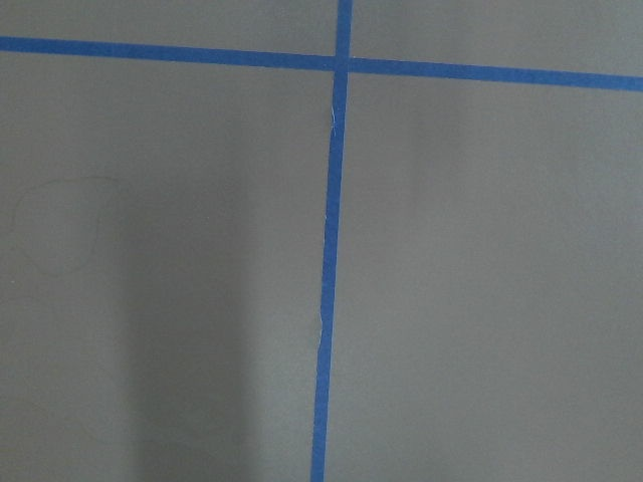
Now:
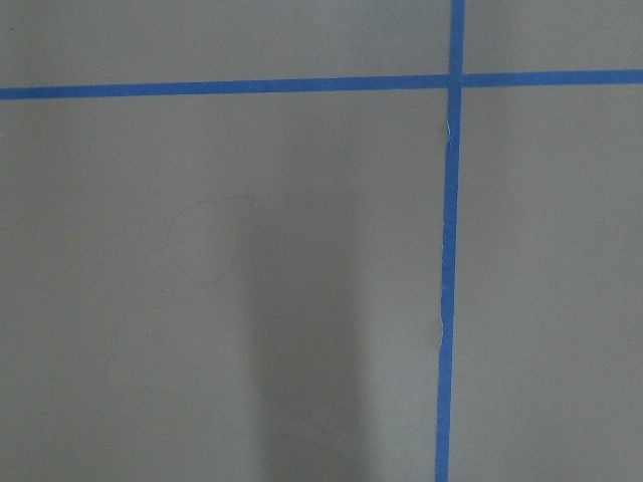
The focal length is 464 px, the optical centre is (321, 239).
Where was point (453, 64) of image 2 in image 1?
[340, 46]
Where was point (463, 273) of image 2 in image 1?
[344, 269]
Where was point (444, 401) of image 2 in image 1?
[322, 401]
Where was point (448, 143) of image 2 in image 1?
[332, 130]
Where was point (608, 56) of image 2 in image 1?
[493, 51]
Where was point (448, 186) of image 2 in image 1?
[331, 177]
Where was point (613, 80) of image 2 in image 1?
[496, 77]
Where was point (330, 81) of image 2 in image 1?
[205, 53]
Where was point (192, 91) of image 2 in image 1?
[41, 51]
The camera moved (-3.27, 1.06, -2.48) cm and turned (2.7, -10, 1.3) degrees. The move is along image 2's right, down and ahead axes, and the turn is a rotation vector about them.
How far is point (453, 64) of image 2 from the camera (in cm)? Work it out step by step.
Same point in image 1: (340, 46)
Lens distortion: small
With the camera's turn undone = (340, 46) rotated by (-2.7, 10, -1.3) degrees = (417, 66)
Shift in x = 417 − 453 = -36 px
Pixels from centre = 417 − 321 = 96 px
Depth = (focal length × move right − pixels from centre × move ahead) ÷ shift = (464 × (-3.27) − 96 × (-2.48)) ÷ (-36) = (-1517.28 − (-238.08)) ÷ (-36) = -1279.2 ÷ (-36) = 35.5 cm
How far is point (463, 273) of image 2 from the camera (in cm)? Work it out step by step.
Same point in image 1: (344, 269)
Lens distortion: small
With the camera's turn undone = (344, 269) rotated by (-2.7, 10, -1.3) degrees = (428, 291)
Shift in x = 428 − 463 = -35 px
Pixels from centre = 428 − 321 = 107 px
Depth = (focal length × move right − pixels from centre × move ahead) ÷ shift = (464 × (-3.27) − 107 × (-2.48)) ÷ (-35) = (-1517.28 − (-265.36)) ÷ (-35) = -1251.92 ÷ (-35) = 35.8 cm
